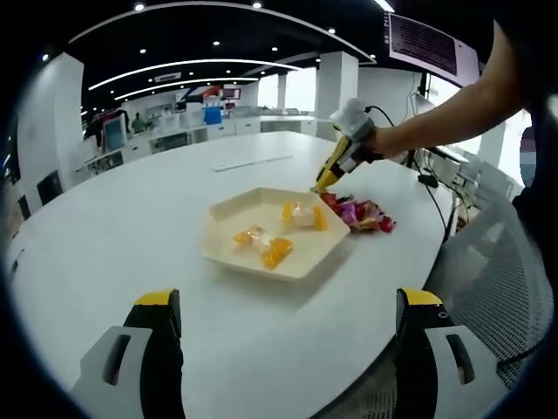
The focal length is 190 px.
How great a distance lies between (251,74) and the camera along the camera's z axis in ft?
17.89

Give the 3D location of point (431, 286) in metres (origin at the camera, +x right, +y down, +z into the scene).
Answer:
(0.214, 0.110, 0.194)

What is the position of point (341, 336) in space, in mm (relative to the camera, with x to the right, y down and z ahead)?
(56, 127, 153)

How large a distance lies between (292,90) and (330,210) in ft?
21.05

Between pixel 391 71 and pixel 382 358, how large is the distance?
543.9 cm

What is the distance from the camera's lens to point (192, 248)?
254 mm

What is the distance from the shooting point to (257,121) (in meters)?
2.51

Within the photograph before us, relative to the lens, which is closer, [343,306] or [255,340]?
[255,340]

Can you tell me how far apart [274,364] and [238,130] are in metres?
2.64

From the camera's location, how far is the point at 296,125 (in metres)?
3.01

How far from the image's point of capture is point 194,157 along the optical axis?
695 mm

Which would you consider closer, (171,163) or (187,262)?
(187,262)

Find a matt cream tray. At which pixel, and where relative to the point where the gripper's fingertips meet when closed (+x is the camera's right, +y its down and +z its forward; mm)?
(228, 248), offset (-80, 1, 129)

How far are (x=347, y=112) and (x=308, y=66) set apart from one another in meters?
6.13

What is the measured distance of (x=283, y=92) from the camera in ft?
17.90

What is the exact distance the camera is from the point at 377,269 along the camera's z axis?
23.2 centimetres

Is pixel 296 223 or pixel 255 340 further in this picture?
pixel 296 223

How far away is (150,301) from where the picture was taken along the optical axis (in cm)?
6.1
